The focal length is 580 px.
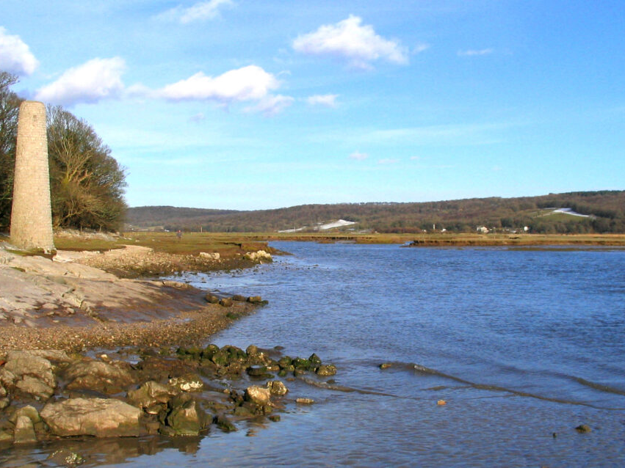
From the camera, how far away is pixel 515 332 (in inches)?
701

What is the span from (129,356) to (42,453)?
15.4ft

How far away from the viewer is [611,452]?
8079 mm

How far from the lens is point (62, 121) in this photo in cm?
4924

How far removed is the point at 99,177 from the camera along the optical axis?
5262cm

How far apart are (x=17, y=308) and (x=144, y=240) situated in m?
41.5

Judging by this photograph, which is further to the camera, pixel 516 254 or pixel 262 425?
pixel 516 254

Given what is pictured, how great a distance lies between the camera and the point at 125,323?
14835 mm

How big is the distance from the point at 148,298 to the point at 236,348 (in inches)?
243

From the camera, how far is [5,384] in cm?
854

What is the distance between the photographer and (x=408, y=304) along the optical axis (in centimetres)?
2440

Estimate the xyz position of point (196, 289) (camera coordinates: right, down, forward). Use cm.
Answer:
(-465, 222, 2333)

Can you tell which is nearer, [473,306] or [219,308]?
[219,308]

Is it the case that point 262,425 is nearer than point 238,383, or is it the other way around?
point 262,425

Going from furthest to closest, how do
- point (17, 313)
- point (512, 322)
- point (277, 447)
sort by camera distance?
point (512, 322) → point (17, 313) → point (277, 447)

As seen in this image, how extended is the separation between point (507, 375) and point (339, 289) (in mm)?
17953

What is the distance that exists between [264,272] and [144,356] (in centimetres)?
2809

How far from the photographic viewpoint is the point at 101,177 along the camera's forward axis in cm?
5318

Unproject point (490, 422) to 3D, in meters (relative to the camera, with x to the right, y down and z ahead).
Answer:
(2.81, 2.98, 9.24)

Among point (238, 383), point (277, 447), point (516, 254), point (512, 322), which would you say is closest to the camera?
point (277, 447)

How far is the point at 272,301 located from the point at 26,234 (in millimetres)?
12008

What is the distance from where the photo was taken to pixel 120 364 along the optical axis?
33.4 feet

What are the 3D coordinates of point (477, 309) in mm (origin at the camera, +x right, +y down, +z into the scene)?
(6428, 2960, 22848)
